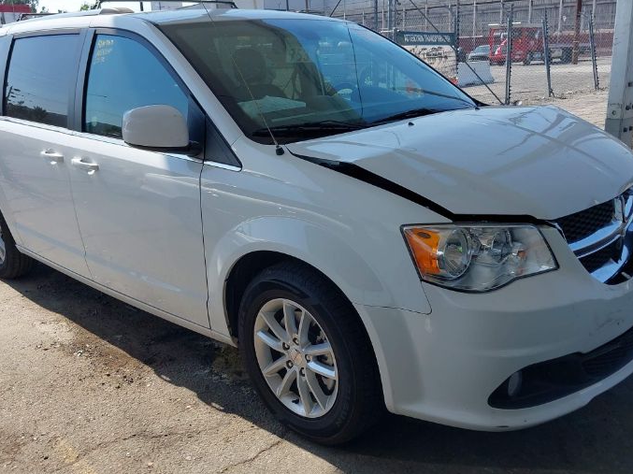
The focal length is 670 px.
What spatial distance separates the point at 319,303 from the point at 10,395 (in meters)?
1.97

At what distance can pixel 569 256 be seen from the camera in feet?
8.10

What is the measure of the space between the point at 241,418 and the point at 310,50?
1.98m

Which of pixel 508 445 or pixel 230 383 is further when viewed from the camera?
pixel 230 383

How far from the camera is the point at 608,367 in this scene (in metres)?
2.66

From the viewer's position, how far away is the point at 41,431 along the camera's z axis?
127 inches

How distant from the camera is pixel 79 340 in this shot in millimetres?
4183

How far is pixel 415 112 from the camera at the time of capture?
11.5 ft

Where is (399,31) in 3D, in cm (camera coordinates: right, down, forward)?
(147, -363, 1169)

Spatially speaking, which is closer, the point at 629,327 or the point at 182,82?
the point at 629,327

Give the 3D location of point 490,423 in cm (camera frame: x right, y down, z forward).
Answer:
(63, 68, 244)

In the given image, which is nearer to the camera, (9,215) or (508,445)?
(508,445)

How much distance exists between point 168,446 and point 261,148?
141cm

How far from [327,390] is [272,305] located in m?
0.44

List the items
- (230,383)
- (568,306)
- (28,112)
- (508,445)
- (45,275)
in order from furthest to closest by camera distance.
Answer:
(45,275)
(28,112)
(230,383)
(508,445)
(568,306)

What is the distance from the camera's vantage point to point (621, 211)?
2885 millimetres

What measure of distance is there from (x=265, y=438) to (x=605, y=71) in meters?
25.2

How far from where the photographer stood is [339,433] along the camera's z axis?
9.17 ft

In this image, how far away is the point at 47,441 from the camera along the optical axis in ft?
10.3

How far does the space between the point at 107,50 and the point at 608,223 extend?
8.89 feet

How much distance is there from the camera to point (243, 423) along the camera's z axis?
319 centimetres

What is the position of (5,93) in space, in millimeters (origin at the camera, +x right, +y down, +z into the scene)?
(-2148, -988, 4587)

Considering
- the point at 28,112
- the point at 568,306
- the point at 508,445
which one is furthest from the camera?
the point at 28,112
